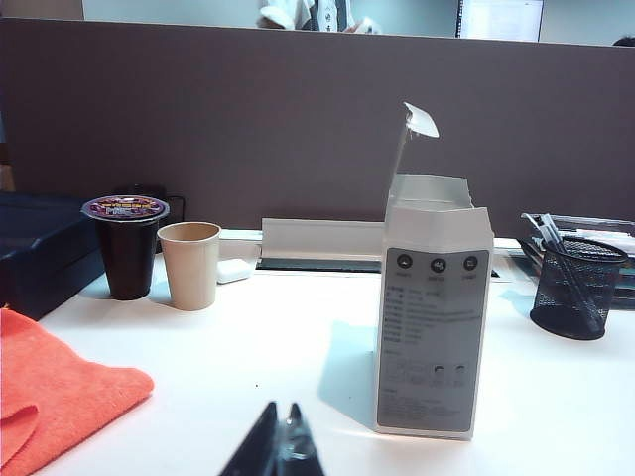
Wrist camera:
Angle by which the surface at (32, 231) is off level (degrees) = 0
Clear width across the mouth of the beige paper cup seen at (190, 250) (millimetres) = 65
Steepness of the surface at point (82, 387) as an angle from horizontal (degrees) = 11
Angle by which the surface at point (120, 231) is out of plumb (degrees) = 19
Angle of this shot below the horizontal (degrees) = 18
